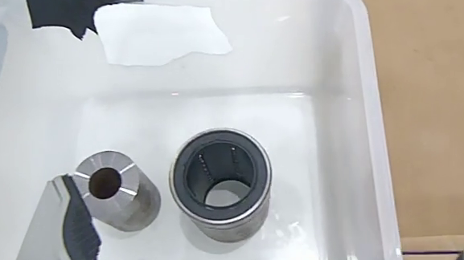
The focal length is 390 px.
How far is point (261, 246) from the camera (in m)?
0.25
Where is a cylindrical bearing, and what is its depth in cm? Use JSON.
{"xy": [218, 159], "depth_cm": 22.0}
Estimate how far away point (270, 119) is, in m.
0.28
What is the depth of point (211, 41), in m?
0.24
